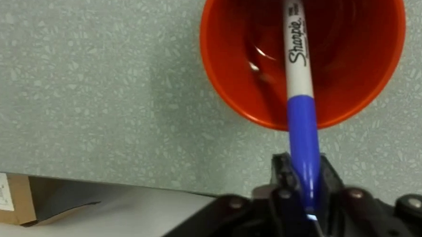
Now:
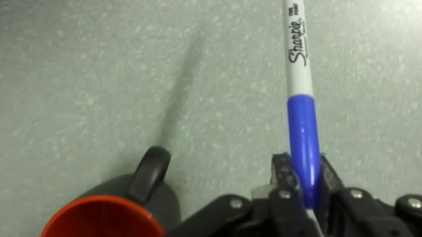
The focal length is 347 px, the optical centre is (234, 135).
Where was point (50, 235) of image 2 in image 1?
[211, 24]
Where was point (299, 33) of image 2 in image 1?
moved
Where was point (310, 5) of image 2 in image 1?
out of view
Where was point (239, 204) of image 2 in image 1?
on the gripper
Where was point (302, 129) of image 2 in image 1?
moved
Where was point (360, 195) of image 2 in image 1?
on the gripper
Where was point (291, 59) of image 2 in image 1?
moved
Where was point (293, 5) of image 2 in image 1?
moved
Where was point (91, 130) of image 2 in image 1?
out of view
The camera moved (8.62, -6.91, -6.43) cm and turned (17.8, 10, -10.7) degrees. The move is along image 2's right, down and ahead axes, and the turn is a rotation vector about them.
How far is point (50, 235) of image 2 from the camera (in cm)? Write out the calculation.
Match in image 1: (211, 24)
Lens distortion: small
With the camera's turn undone = (211, 24) rotated by (-17.8, -10, 10.7) degrees = (162, 126)
Disparity in x = 162 - 50 = 112 px
Pixels from centre = 162 - 234 = -72 px
Depth = (focal length * move right - pixels from centre * move ahead) / disparity = (347 * 8.62 - (-72) * (-6.43)) / 112 = (2991.14 - 462.96) / 112 = 2528.18 / 112 = 22.6 cm
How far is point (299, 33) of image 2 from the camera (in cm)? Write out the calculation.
Match in image 1: it moved, so can't triangulate
Depth by eye: about 17.2 cm
